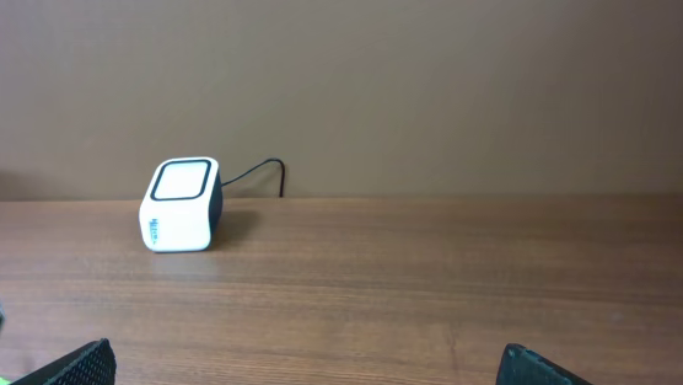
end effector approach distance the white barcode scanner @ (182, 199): 0.386 m.
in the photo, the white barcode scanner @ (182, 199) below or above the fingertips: Above.
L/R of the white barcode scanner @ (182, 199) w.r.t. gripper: Left.
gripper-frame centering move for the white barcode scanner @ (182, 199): Left by 0.156 m / down by 0.117 m.
